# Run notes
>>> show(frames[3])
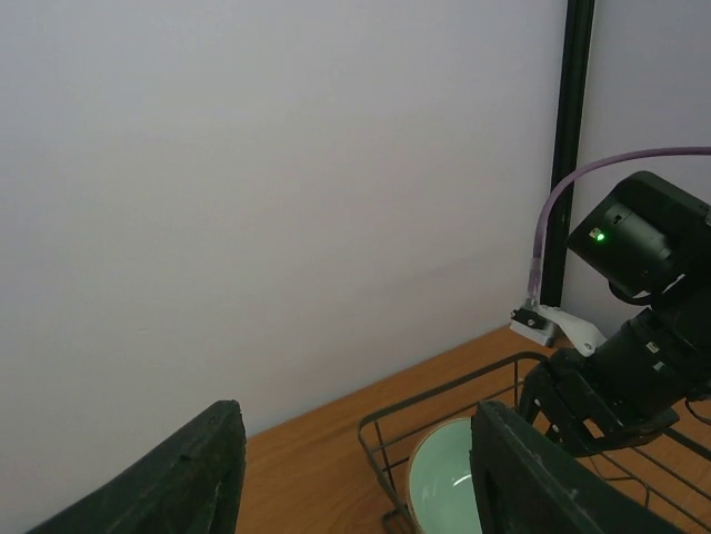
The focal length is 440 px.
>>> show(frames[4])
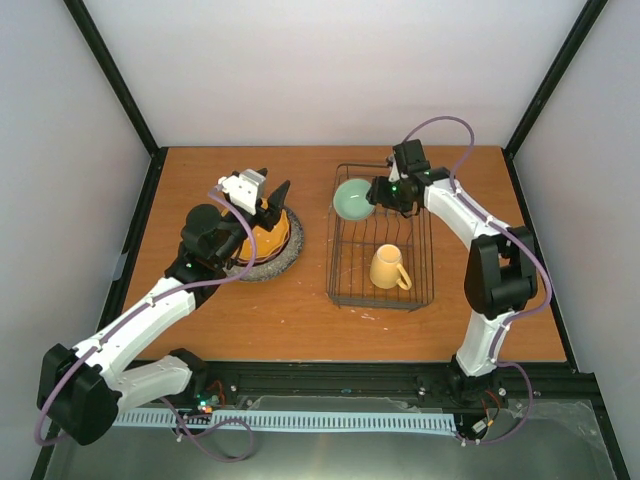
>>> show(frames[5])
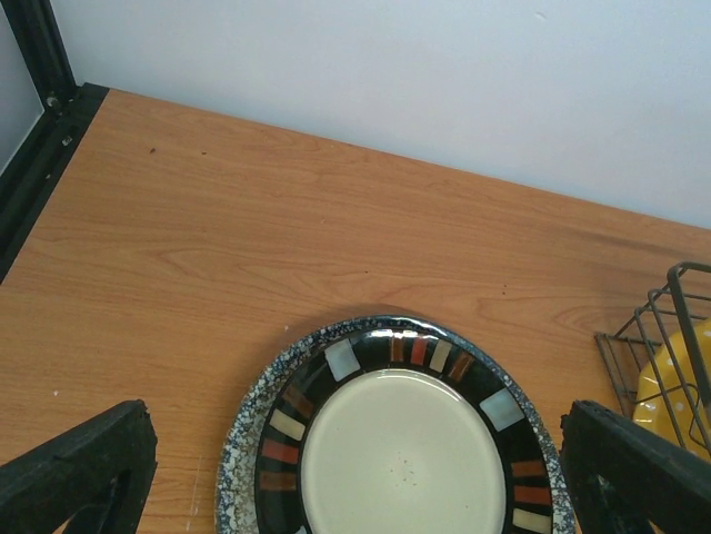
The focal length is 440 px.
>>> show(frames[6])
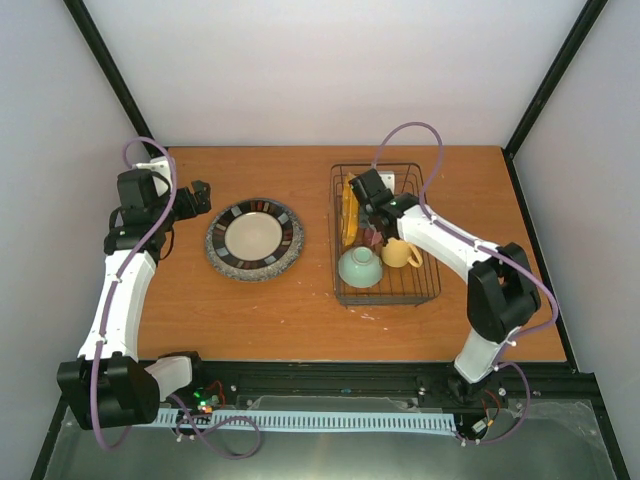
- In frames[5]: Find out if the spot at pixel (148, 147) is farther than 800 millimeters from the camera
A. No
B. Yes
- A. No
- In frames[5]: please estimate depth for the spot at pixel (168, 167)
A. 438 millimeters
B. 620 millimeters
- A. 438 millimeters
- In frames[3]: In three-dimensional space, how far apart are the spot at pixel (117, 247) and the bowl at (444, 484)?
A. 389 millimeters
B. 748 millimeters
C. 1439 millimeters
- A. 389 millimeters
